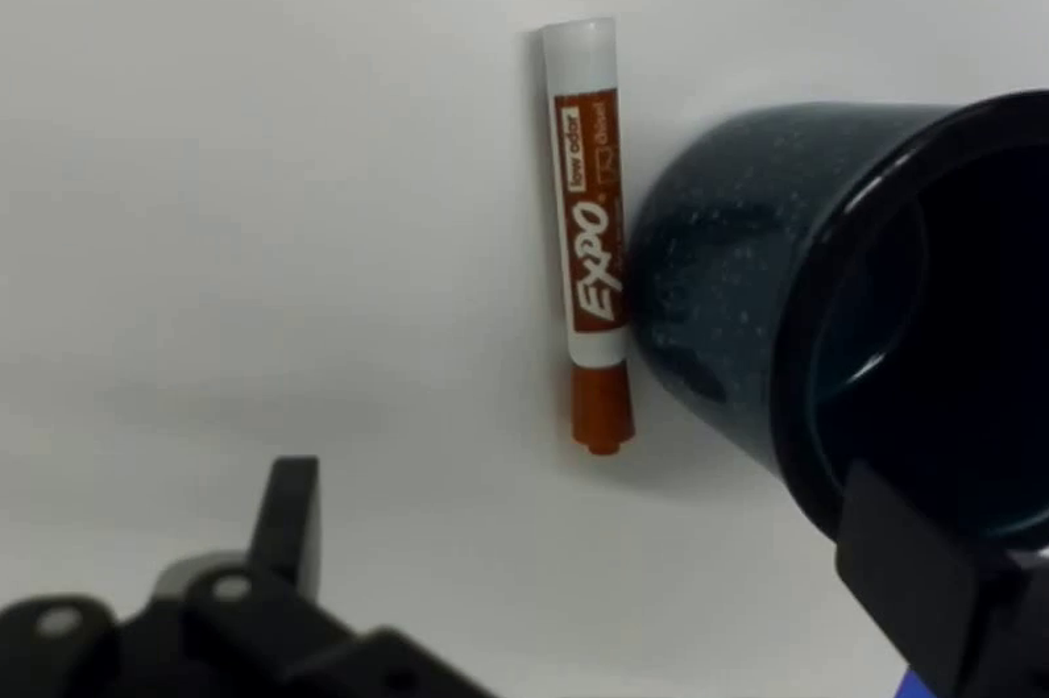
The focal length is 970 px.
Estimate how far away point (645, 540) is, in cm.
31.9
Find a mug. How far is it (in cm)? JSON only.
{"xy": [931, 279], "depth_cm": 28.4}
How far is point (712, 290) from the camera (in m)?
0.236
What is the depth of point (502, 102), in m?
0.267
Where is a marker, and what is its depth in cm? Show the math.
Location: (579, 42)
Endpoints: (577, 21), (612, 453)
Size in the image = sqrt((612 - 577)^2 + (453 - 21)^2) = 433 px
Physical size: about 12.3 cm
Depth = focal length * physical size / size in the image = 970 * 12.3 / 433 = 27.6 cm
